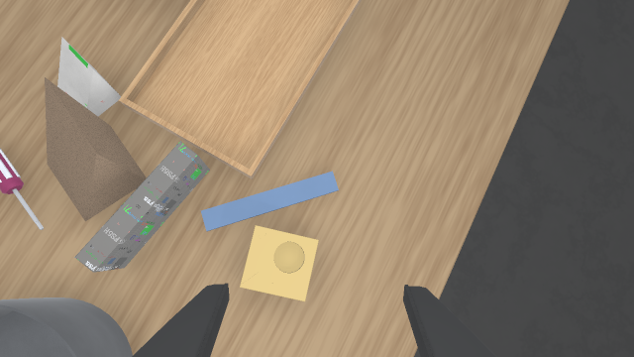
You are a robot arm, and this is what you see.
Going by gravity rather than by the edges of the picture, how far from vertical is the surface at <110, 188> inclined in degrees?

0°

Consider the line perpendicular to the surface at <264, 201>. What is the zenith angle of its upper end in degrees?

0°

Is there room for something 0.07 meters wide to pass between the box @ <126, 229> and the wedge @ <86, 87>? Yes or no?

Yes

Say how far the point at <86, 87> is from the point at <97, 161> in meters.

0.13 meters

